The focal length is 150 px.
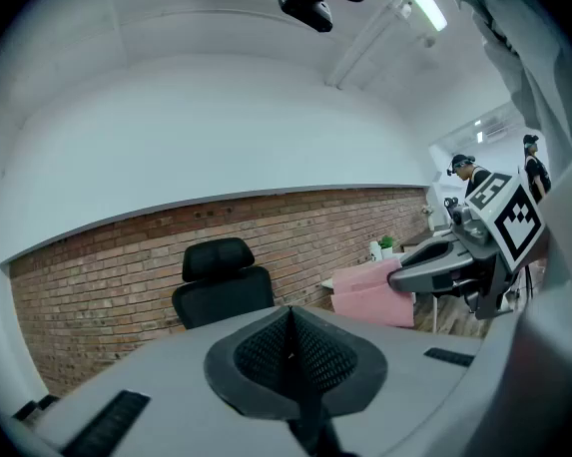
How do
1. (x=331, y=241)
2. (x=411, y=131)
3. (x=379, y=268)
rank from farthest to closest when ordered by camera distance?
(x=411, y=131) > (x=331, y=241) > (x=379, y=268)

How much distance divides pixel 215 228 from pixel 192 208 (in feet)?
0.664

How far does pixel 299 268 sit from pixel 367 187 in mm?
1059

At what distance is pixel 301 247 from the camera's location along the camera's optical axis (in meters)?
1.101

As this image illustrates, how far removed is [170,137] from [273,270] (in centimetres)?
112.2

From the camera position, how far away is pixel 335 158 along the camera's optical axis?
1.195 m

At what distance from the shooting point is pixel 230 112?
0.911m

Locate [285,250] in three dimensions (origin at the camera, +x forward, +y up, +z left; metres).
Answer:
(1.049, -0.158, 0.007)

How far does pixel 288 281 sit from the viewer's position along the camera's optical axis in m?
1.012

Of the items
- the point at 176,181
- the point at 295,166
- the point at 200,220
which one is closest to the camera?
the point at 176,181

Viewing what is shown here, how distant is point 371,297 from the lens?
0.587ft

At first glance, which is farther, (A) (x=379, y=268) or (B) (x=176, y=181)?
(B) (x=176, y=181)

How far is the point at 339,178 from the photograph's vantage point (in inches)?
46.48

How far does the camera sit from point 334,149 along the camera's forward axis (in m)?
1.209

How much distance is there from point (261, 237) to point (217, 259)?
349mm

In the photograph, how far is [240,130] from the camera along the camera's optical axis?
91.8cm

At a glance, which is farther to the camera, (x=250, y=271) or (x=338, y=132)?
(x=338, y=132)

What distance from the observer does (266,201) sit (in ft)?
3.522

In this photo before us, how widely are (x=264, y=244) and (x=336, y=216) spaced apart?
0.694m

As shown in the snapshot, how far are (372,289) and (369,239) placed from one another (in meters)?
1.407

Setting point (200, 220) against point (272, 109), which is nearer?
point (200, 220)

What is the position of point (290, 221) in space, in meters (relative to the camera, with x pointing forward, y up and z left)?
(1.112, 0.056, -0.037)

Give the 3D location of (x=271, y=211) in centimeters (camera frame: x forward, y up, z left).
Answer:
(107.2, 12.6, 10.7)
